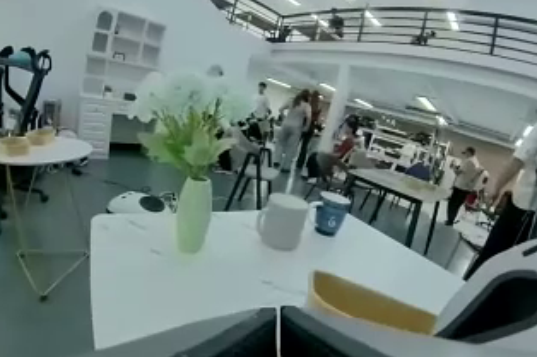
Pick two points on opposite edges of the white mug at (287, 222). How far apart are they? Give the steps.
Real span ≈ 9.4 cm
Edge pixels: (258, 213), (304, 228)
Span in pixels = sqrt((304 - 258)^2 + (228 - 213)^2) = 48 px
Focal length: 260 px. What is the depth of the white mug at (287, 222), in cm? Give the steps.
Distance from the camera = focal length * real span / span in pixels = 260 * 9.4 / 48 = 50.9 cm
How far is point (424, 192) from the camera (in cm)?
181.0
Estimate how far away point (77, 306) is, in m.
0.961
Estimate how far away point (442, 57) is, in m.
3.478
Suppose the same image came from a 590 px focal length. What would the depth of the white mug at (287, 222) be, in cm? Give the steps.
Distance from the camera = focal length * real span / span in pixels = 590 * 9.4 / 48 = 115.5 cm
